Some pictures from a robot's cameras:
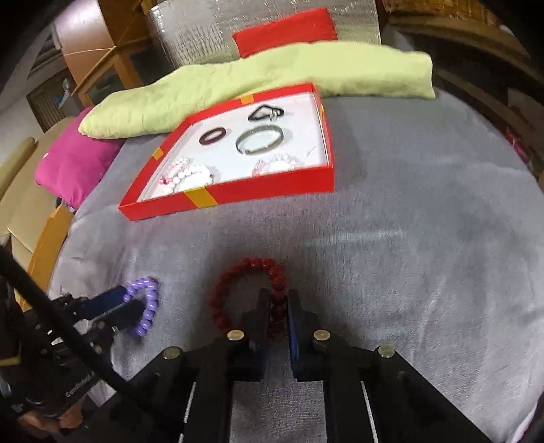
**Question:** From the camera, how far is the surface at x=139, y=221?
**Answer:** 234 mm.

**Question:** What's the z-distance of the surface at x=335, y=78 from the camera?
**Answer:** Roughly 279 mm.

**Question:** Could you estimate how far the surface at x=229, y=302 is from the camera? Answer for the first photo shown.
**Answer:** Depth: 144 mm.

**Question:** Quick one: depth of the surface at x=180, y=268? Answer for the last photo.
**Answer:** The camera is 172 mm from the surface at x=180, y=268.

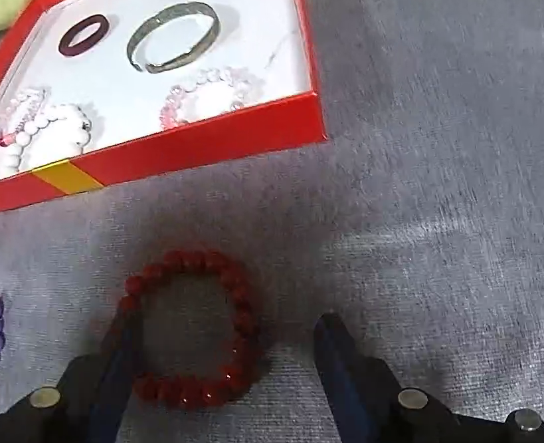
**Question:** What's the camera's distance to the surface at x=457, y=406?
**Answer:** Close to 113 mm.

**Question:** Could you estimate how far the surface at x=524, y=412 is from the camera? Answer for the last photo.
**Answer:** 71 mm.

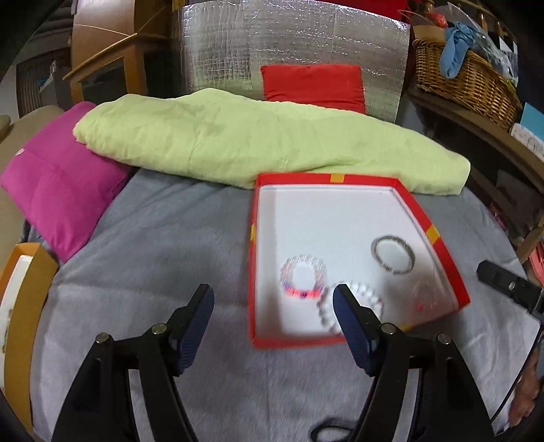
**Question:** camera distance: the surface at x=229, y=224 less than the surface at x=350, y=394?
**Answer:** No

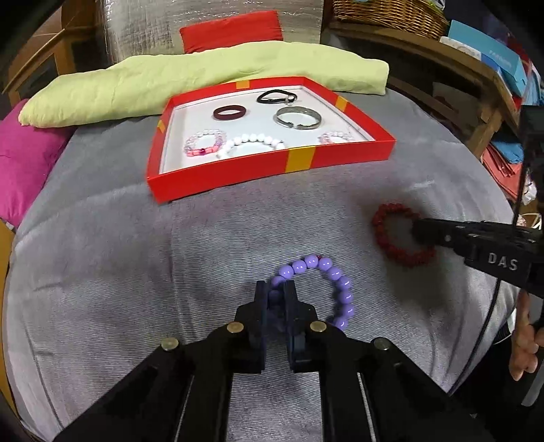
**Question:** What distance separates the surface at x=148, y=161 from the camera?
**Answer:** 166 mm or so.

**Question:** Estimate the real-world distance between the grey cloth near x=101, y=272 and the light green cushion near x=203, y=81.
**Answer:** I get 354 mm.

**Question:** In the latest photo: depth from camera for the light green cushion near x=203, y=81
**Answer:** The camera is 295 mm from the light green cushion near x=203, y=81.

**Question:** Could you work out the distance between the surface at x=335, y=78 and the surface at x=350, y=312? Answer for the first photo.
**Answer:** It comes to 374 mm.

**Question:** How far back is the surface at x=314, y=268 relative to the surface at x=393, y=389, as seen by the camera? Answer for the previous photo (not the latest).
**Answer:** I'd say 193 mm.

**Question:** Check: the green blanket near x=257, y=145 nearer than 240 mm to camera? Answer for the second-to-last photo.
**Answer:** No

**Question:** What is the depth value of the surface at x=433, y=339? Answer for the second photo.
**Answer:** 126 mm.

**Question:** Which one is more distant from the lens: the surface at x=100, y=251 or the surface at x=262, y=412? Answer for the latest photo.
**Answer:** The surface at x=100, y=251 is further away.

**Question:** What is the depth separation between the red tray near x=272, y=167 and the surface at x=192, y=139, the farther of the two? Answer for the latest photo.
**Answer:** Close to 47 mm.

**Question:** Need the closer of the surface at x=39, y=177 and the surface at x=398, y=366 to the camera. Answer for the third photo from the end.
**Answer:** Closer: the surface at x=398, y=366

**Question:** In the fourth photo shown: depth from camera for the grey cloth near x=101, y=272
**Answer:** About 132 mm.

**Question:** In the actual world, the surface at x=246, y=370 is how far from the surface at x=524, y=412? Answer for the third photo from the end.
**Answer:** ~91 mm

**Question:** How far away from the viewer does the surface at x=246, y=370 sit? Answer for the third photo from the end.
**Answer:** Roughly 133 mm from the viewpoint.

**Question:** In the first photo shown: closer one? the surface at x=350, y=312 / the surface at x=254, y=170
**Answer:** Should be the surface at x=350, y=312.

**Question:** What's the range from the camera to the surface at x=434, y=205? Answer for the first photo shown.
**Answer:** About 146 mm from the camera.

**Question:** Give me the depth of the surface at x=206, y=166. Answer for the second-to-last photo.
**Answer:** About 314 mm.

